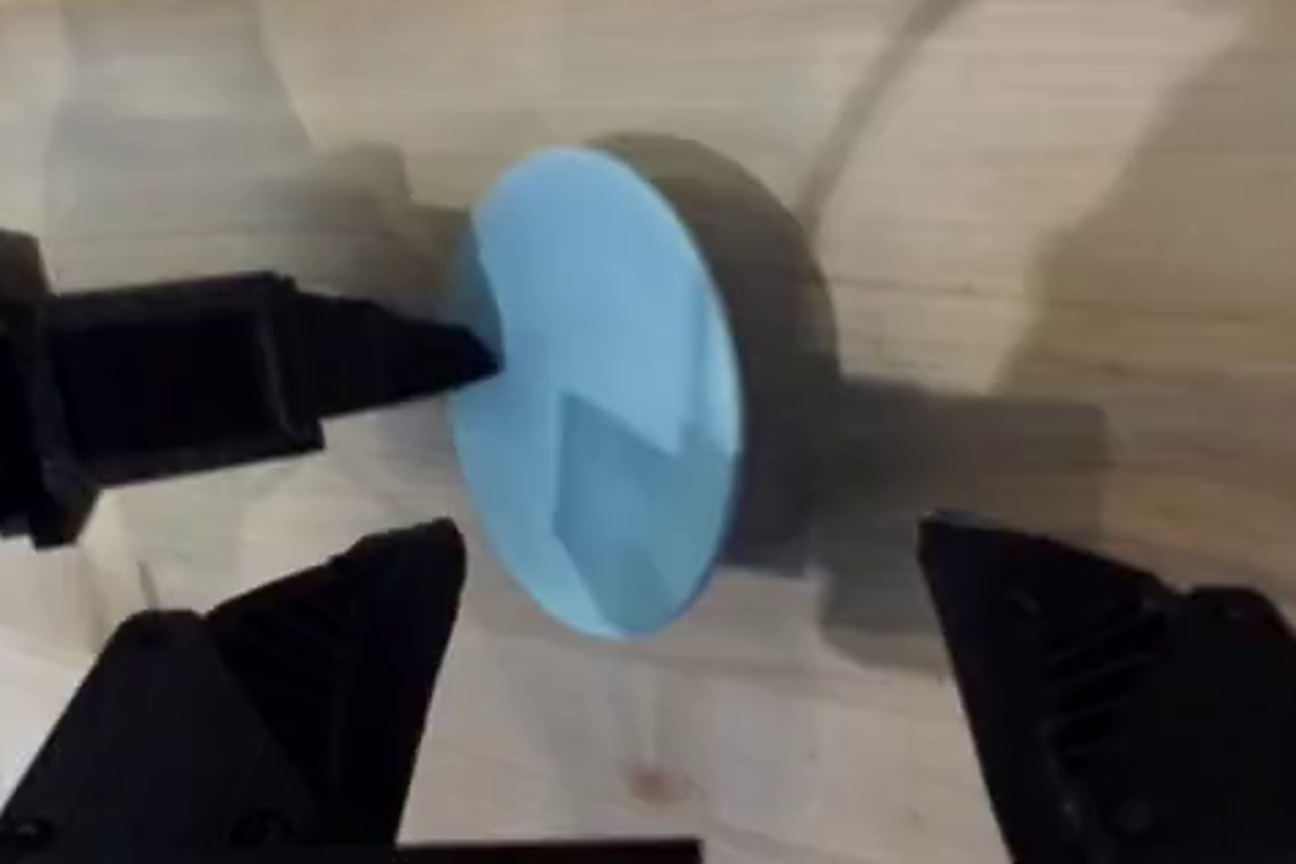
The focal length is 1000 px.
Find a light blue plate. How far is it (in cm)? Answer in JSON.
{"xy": [597, 436], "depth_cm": 24.3}
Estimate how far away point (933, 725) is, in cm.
25.2
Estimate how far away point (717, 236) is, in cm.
23.9
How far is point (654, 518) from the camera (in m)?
0.233
